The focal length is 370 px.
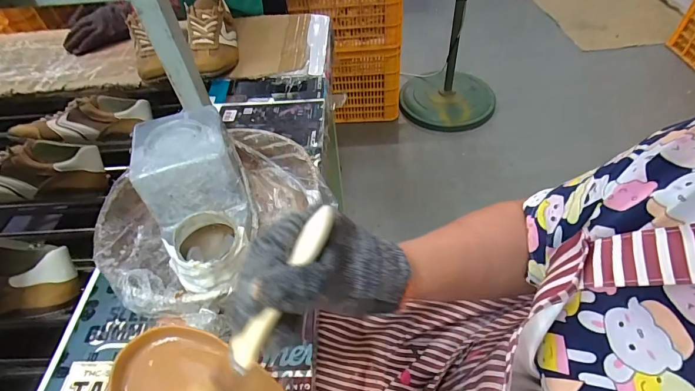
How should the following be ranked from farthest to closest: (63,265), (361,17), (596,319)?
(361,17), (63,265), (596,319)

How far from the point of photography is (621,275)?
0.620 feet

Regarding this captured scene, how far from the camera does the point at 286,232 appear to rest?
0.218 m

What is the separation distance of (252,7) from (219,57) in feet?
0.853

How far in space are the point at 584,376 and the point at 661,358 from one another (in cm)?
4.2

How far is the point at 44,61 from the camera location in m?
0.805

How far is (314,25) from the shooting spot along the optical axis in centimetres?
84.9

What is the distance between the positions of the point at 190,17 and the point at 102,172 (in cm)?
33.7

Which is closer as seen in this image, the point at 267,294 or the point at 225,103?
the point at 267,294

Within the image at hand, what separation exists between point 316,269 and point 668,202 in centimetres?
19.7

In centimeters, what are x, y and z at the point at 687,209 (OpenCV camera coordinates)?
(17.8, 0.8, 19.3)

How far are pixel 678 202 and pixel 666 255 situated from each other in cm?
3.8

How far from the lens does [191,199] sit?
1.335 feet

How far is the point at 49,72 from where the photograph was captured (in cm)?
77.7

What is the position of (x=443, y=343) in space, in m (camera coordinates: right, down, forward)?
(0.123, 0.188, 0.470)

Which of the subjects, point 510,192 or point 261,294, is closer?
point 261,294

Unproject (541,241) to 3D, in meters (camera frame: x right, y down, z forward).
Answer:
(0.165, 0.039, 0.313)

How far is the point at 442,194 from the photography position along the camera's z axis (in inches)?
60.22

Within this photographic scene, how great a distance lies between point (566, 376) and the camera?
8.67 inches

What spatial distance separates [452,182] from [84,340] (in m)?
1.398

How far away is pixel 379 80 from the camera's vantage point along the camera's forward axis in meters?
1.740

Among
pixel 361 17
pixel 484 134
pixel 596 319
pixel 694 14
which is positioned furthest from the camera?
pixel 694 14

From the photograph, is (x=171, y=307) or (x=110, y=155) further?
(x=110, y=155)
